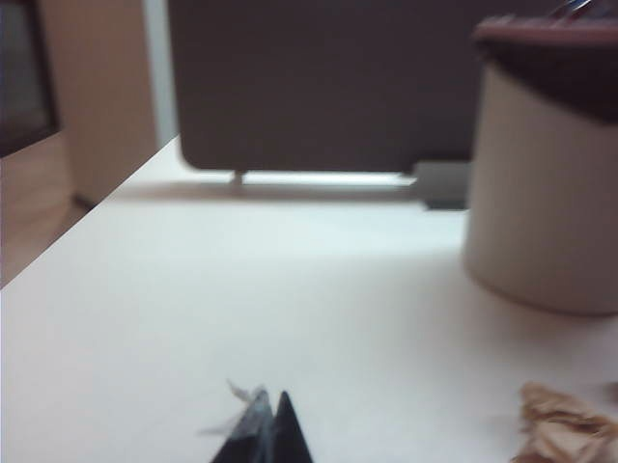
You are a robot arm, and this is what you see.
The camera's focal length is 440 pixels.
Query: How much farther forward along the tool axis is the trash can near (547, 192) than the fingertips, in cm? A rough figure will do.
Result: 31
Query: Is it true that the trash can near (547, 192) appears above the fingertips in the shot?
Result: yes
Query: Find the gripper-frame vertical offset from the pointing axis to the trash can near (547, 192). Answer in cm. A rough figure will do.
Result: 8 down
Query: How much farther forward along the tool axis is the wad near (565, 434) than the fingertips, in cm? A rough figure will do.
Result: 12
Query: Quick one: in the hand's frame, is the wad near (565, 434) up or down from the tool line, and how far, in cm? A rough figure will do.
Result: 18 down
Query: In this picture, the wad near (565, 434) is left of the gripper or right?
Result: right
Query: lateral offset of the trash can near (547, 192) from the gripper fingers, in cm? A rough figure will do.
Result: 22 right
